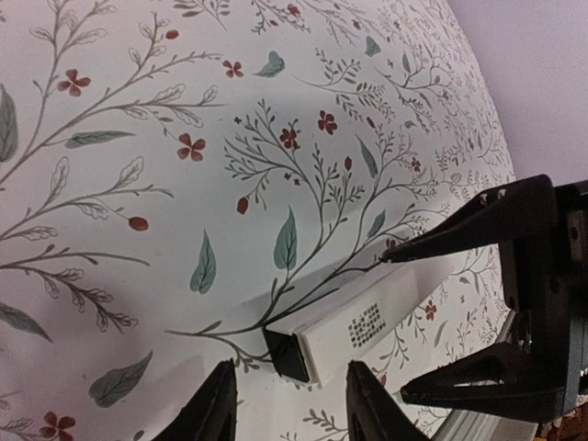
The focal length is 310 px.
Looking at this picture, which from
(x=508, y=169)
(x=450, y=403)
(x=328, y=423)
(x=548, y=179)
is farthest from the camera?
(x=508, y=169)

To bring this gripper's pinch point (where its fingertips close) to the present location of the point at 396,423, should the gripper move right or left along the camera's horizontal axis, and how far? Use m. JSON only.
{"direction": "right", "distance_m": 0.024}

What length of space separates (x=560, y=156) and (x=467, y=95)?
11.68 inches

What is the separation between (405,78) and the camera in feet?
0.91

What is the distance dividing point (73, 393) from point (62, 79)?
12.7 cm

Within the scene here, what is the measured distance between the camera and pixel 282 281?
0.15m

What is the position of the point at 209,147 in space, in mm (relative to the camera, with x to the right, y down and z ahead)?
(-38, -32, 140)

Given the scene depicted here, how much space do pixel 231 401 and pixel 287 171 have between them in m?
0.11

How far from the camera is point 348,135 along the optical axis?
202 mm

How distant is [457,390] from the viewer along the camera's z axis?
12.0 centimetres

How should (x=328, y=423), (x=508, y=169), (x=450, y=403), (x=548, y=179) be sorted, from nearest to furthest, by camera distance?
1. (x=548, y=179)
2. (x=450, y=403)
3. (x=328, y=423)
4. (x=508, y=169)

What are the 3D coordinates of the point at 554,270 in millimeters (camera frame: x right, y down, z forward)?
(121, 25, 108)

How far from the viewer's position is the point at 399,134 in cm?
24.4

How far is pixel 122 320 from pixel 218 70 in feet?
0.42

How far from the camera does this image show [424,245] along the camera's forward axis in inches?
4.82

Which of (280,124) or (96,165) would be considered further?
(280,124)

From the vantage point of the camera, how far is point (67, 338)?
89mm

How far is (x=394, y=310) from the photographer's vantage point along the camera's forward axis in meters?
0.16

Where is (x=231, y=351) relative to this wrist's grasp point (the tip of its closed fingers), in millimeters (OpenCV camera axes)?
(-27, 8, 35)

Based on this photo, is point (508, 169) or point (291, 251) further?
point (508, 169)

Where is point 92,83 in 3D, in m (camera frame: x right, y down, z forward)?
(-0.086, -0.058, 0.109)

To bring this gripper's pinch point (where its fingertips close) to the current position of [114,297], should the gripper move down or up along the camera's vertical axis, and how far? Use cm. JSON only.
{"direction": "up", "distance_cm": 2.1}

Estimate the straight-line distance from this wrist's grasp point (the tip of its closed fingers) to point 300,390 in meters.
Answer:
0.07

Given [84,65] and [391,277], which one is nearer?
[84,65]

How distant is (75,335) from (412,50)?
1.257 ft

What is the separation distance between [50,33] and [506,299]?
10.78 inches

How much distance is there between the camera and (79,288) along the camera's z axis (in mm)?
96
